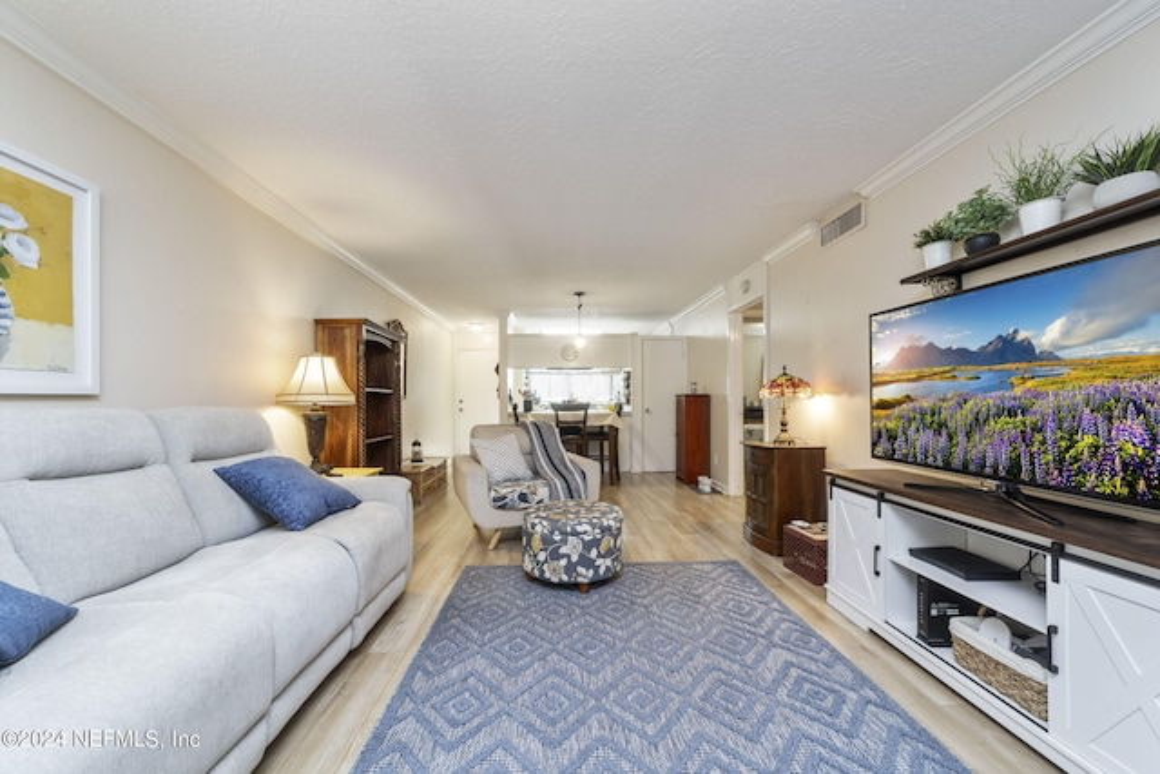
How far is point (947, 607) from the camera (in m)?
2.076
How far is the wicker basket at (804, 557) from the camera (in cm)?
308.4
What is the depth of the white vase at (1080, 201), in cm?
181.1
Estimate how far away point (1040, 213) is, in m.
1.818
